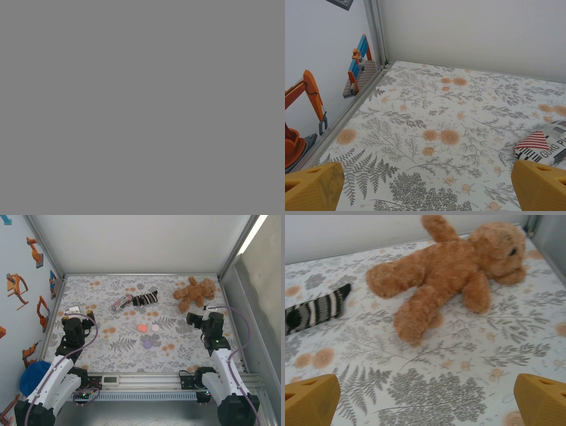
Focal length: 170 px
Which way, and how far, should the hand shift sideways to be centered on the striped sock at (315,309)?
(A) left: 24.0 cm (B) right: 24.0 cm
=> A
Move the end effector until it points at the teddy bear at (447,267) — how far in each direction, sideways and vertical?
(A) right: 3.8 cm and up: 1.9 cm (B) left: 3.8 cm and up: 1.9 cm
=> A
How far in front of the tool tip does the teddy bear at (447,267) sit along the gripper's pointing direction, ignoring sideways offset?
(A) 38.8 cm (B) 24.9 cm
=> B
